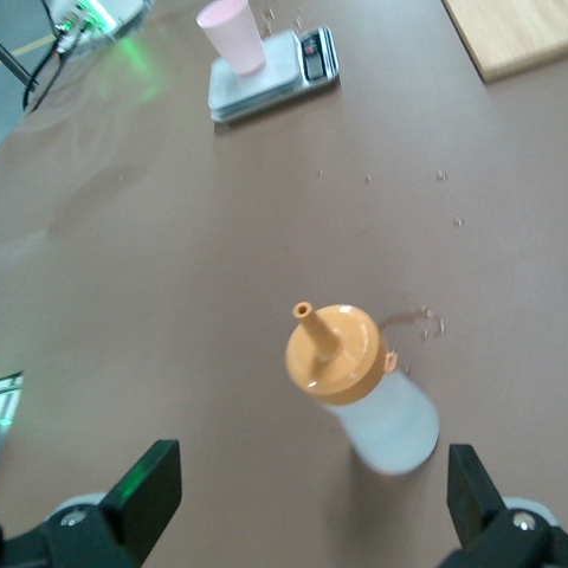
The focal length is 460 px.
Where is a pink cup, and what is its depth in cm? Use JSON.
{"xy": [225, 20], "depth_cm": 61.1}
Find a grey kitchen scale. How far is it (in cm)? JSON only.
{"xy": [302, 62], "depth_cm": 68.4}
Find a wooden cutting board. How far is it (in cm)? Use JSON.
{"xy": [509, 36], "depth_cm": 57.5}
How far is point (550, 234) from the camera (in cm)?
42.3
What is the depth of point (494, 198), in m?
0.465
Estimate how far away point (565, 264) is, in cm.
40.2
